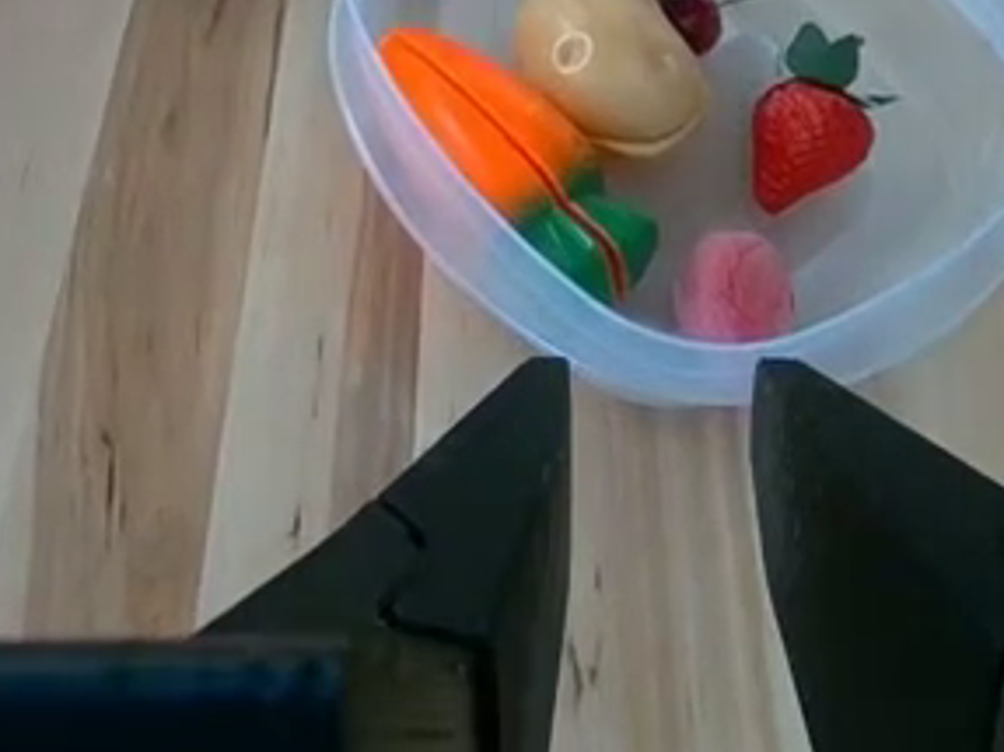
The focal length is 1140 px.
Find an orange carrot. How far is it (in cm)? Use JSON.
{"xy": [484, 124], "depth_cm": 26.9}
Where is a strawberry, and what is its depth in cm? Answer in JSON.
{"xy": [809, 138], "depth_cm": 29.2}
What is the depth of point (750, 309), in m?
0.270
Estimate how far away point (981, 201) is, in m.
0.329
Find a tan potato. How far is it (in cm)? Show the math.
Pixel: (606, 61)
Endpoints: (564, 111), (660, 4)
Apparent size = √((660 - 564)² + (111 - 4)²) = 144 px
Physical size ≈ 3.9 cm
Distance from the camera = focal length × physical size / apparent size = 1140 × 3.9 / 144 = 30.9 cm
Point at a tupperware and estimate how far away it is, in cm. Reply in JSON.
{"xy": [988, 36], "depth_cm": 35.0}
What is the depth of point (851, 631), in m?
0.080
